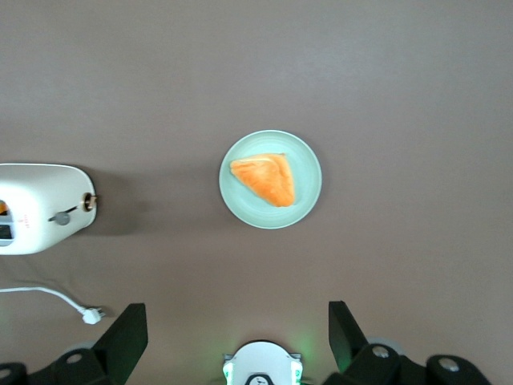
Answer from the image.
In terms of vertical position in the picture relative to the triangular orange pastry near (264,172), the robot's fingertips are further down.
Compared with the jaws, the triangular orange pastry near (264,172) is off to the right.
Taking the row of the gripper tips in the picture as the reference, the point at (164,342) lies below it.
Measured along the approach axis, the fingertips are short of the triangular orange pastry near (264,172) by 43.3 centimetres.
